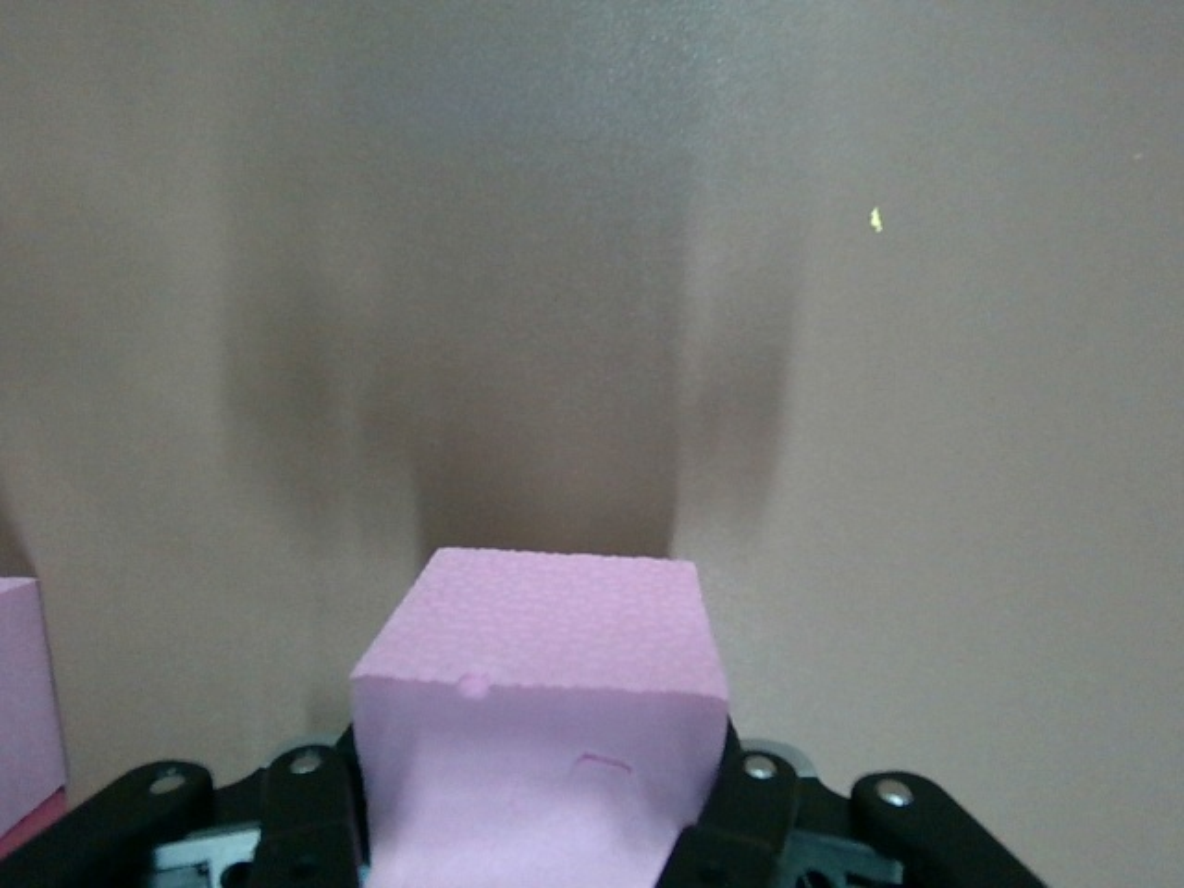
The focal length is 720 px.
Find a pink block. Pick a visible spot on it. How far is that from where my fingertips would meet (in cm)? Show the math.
Where the fingertips would meet: at (552, 723), depth ≈ 16.4 cm
Pink block: at (541, 694), depth ≈ 10.9 cm
Forward = object depth - fingertip depth = 10.9 - 16.4 = -5.5 cm
Right of the fingertips ≈ 0.2 cm
Down from the fingertips ≈ -2.5 cm
Straight-line distance = √(forward² + right² + down²) = √((-5.5)² + 0.2² + (-2.5)²) = 6.0 cm
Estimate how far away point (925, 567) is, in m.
0.197
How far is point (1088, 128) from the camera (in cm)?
17.8
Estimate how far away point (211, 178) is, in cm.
17.7
